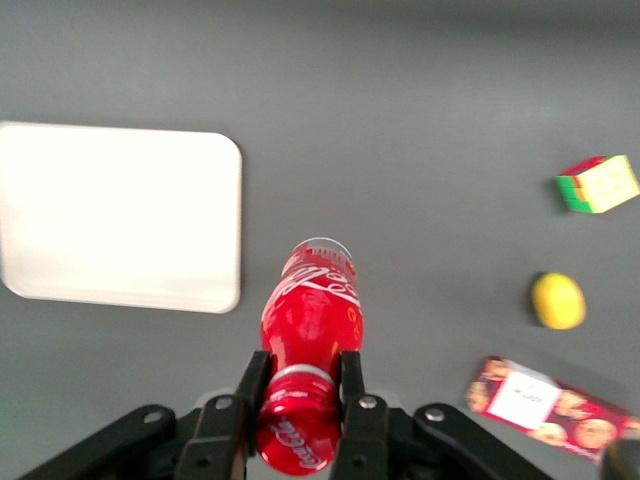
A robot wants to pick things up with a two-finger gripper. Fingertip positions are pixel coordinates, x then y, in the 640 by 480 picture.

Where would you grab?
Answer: [[521, 303], [584, 303]]

